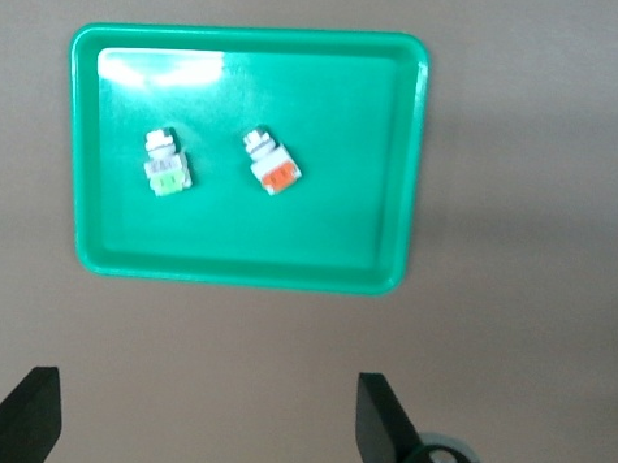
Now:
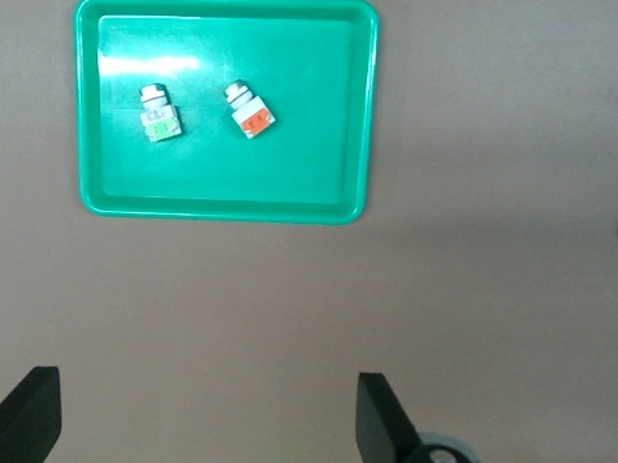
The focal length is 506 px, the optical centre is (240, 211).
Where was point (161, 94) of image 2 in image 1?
[169, 141]
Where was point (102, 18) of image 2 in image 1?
[103, 52]
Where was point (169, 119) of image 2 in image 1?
[178, 170]
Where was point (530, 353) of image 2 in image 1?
[595, 445]
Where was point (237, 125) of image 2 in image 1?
[256, 179]
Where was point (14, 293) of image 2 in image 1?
[4, 353]
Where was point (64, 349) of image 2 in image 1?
hidden
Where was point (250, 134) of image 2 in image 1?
[271, 190]
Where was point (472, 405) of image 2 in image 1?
out of view
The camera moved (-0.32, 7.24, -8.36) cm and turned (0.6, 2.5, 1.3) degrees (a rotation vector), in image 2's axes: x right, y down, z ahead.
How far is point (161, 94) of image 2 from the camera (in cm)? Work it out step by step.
Same point in image 1: (169, 141)
Lens distortion: small
With the camera's turn undone = (169, 141) rotated by (-0.6, -2.5, -1.3) degrees = (145, 148)
Parallax in y = 148 - 94 = 54 px
Pixels from centre = 148 - 211 = -63 px
Depth = (focal length * move down - pixels from centre * move ahead) / parallax = (506 * 7.24 - (-63) * (-8.36)) / 54 = (3663.44 - 526.68) / 54 = 3136.76 / 54 = 58.1 cm
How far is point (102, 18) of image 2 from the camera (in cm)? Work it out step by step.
Same point in image 1: (103, 52)
Lens distortion: small
With the camera's turn undone = (103, 52) rotated by (-0.6, -2.5, -1.3) degrees = (76, 59)
Parallax in y = 59 - 18 = 41 px
Pixels from centre = 59 - 211 = -152 px
Depth = (focal length * move down - pixels from centre * move ahead) / parallax = (506 * 7.24 - (-152) * (-8.36)) / 41 = (3663.44 - 1270.72) / 41 = 2392.72 / 41 = 58.4 cm
